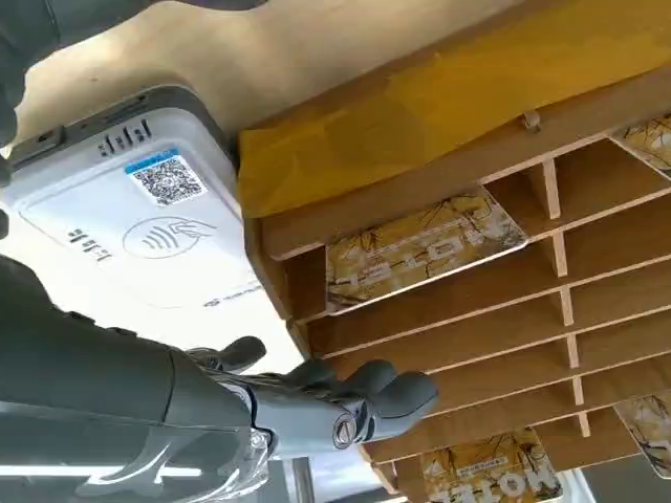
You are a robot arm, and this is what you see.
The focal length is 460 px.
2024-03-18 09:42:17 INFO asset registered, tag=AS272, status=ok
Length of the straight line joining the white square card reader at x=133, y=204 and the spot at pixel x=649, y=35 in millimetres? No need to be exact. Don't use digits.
One hundred eighty-seven millimetres.
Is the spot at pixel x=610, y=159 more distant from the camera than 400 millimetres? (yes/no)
No.
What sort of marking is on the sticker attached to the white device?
It has a black-and-white QR code with a blue strip along the top.
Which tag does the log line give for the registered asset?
AS272
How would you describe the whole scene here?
A tilted view shows a wooden rack with many slots, a few of which hold yellowish cards printed with branches and the word HOTEL. Beside it is a white device with a QR code and a contactless symbol, and a strip of yellow material lies along the rack's edge. Grey and black robotic fingers reach in from the left.
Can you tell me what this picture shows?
A dark robotic hand is reaching near a white contactless payment device and a wooden rack holding a few yellowish printed cards.
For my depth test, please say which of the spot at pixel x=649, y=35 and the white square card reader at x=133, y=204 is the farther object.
The white square card reader at x=133, y=204.
